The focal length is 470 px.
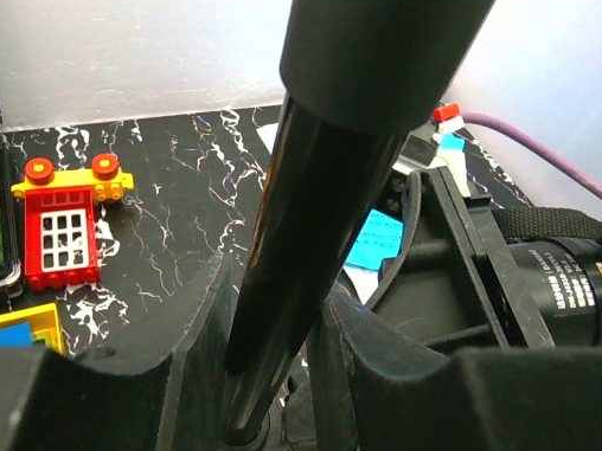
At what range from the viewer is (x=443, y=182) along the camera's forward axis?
0.671 ft

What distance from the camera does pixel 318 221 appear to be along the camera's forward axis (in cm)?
8.3

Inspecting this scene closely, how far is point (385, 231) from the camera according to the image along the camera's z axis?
578mm

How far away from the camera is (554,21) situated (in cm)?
64.7

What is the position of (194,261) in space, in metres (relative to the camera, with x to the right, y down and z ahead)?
(-0.115, 0.038, 0.497)

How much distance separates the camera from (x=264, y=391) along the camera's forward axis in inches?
5.28

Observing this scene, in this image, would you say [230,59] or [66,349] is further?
[230,59]

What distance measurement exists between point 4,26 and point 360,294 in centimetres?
48.0

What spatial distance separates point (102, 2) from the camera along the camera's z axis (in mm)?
494

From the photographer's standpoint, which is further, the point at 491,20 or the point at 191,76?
the point at 491,20

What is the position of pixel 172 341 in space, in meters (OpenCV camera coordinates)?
(-0.023, 0.020, 0.080)

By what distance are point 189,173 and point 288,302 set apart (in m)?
0.499

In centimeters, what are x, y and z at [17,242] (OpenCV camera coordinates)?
(-27.0, 1.6, 42.5)

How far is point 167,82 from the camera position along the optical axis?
60.2 centimetres

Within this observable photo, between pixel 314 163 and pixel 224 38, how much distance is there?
1.887ft

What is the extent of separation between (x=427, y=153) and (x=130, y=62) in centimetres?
44.4

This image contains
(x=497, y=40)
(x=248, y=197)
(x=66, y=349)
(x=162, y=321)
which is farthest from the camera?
(x=497, y=40)

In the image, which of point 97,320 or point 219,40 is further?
point 219,40

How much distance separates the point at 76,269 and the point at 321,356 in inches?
16.49

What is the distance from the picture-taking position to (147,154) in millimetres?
579

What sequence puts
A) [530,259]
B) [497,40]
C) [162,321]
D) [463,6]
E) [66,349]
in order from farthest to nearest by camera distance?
[497,40] > [66,349] > [530,259] > [162,321] > [463,6]

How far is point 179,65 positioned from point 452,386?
2.043 feet

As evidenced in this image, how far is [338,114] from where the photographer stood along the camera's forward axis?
0.066 m
